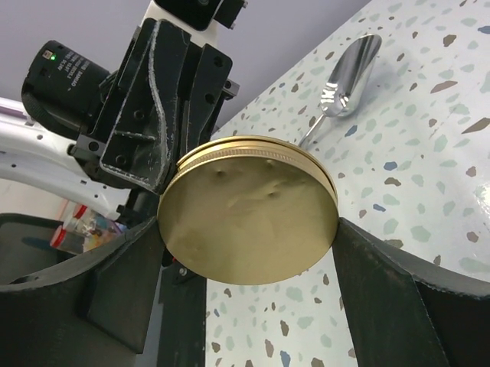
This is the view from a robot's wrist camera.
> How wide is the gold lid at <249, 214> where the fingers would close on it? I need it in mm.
75mm
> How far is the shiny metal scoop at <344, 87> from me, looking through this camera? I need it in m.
0.40m
